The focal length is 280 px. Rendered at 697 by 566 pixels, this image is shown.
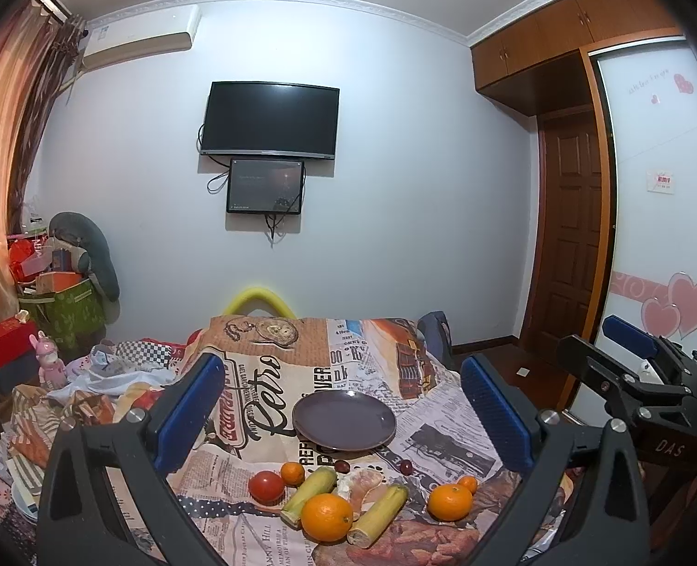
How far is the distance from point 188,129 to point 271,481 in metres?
1.646

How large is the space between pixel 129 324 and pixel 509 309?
2.851 meters

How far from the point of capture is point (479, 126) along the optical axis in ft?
5.619

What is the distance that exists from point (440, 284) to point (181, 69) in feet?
7.227

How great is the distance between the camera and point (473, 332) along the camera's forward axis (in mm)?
2100

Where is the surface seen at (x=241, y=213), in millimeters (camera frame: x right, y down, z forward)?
(-555, -362, 1377)

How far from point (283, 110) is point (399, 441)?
1541 mm

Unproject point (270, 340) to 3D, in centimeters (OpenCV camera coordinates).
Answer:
(-21.5, 16.0, 76.1)

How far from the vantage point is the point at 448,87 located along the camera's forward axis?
158.0cm

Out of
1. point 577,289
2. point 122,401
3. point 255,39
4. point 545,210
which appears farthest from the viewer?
point 545,210

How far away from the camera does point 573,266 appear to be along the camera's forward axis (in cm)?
162.6

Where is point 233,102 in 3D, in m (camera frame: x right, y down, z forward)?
(-0.614, -0.964, 1.205)

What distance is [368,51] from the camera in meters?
1.380

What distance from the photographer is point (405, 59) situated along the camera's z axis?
145.4 centimetres

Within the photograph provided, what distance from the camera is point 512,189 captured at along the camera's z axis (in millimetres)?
1915

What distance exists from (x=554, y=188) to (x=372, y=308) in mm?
1743

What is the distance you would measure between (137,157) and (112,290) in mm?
777

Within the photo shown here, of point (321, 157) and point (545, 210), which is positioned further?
point (545, 210)

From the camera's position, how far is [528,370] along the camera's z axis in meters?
1.792

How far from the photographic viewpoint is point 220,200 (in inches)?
54.35

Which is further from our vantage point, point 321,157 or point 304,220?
point 304,220

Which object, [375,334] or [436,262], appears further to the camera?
[436,262]

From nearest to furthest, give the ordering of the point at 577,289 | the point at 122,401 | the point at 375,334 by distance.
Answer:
the point at 122,401
the point at 375,334
the point at 577,289
